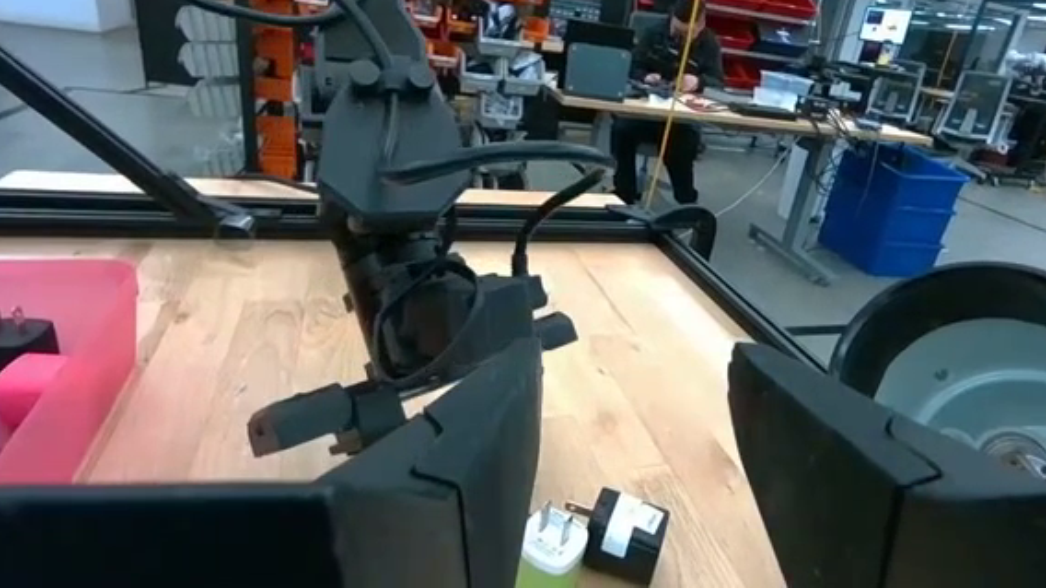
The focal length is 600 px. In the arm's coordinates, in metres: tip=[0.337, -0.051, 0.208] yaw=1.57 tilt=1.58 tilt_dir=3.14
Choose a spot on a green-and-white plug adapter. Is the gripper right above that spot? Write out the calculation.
Green-and-white plug adapter: at (555, 533)
Where the gripper would land: below the image
Gap right in the image: about 0.000 m
Gap up in the image: about 0.124 m
Image right, in the arm's axes = (cos(yaw), sin(yaw)) = (cos(1.57), sin(1.57)) = (0.001, 1.000)
Image up, in the arm's axes = (-sin(yaw), cos(yaw)) = (-1.000, 0.001)
Move = gap right * image right + gap up * image up = 0.000 * (0.001, 1.000) + 0.124 * (-1.000, 0.001) = (-0.124, 0.000) m
Target = tip + move = (0.337, -0.051) + (-0.124, 0.000) = (0.213, -0.051) m
Length of the move = sqrt((-0.124)^2 + 0.000^2) = 0.124 m
Lined up (within 0.02 m)? 0.124 >= 0.02, so no
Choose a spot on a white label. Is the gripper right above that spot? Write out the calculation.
White label: at (619, 529)
Where the gripper would land: below the image
Gap right in the image: about 0.033 m
Gap up in the image: about 0.136 m
Image right, in the arm's axes = (cos(yaw), sin(yaw)) = (cos(1.57), sin(1.57)) = (0.001, 1.000)
Image up, in the arm's axes = (-sin(yaw), cos(yaw)) = (-1.000, 0.001)
Move = gap right * image right + gap up * image up = 0.033 * (0.001, 1.000) + 0.136 * (-1.000, 0.001) = (-0.136, 0.033) m
Target = tip + move = (0.337, -0.051) + (-0.136, 0.033) = (0.201, -0.018) m
Length of the move = sqrt((-0.136)^2 + 0.033^2) = 0.140 m
Lined up (within 0.02 m)? 0.140 >= 0.02, so no
